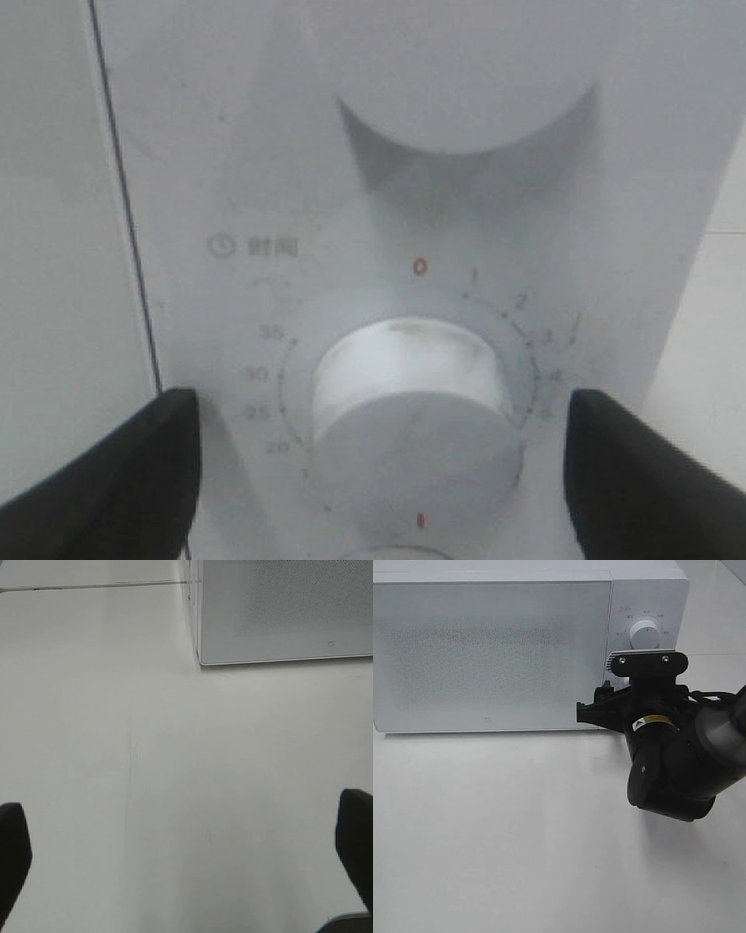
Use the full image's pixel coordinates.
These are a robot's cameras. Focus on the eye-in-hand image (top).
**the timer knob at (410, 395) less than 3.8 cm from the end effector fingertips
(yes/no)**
yes

